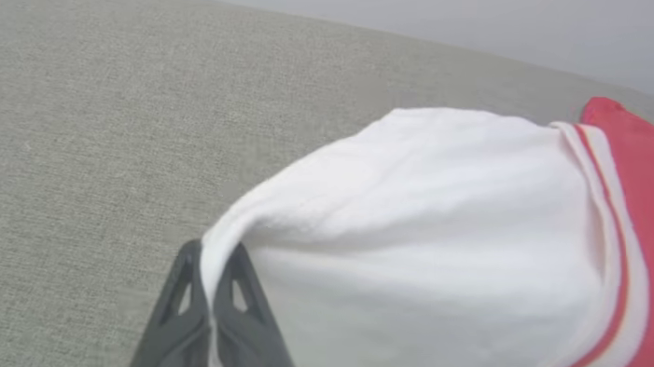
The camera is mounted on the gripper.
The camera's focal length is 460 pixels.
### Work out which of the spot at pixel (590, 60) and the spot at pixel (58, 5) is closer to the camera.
Closer: the spot at pixel (58, 5)

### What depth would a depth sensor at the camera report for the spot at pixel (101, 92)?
Somewhere near 11.1 inches.

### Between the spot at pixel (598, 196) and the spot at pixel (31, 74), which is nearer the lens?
The spot at pixel (598, 196) is nearer the lens.

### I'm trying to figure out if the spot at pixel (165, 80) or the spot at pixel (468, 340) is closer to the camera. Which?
I'd say the spot at pixel (468, 340).

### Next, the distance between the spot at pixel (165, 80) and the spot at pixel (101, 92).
Just about 1.8 inches.

